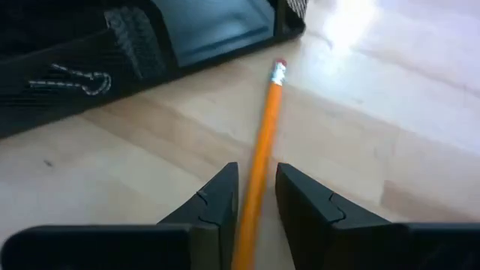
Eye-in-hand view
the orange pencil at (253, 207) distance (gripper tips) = 1.5 centimeters
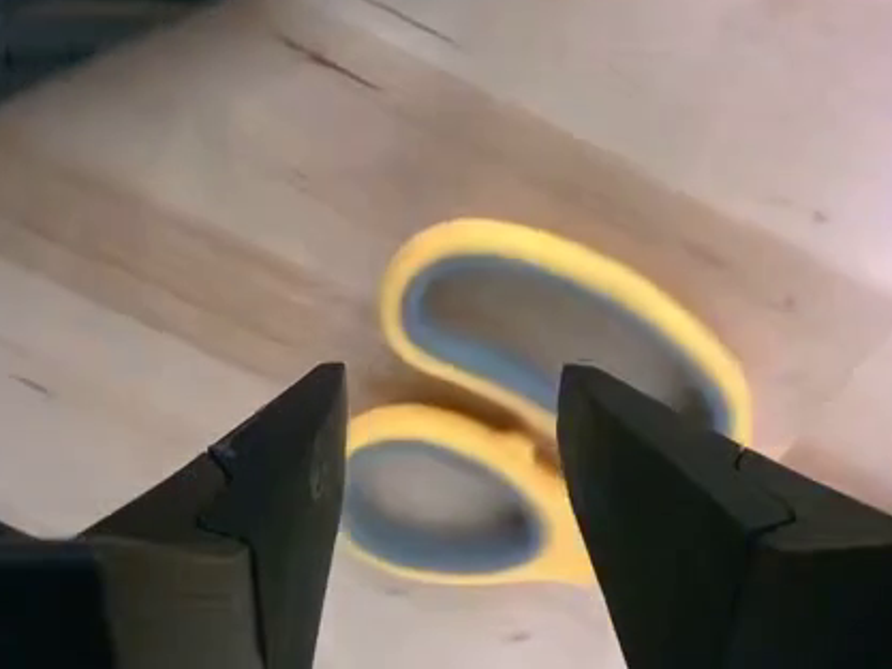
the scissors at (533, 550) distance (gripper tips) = 5.3 centimeters
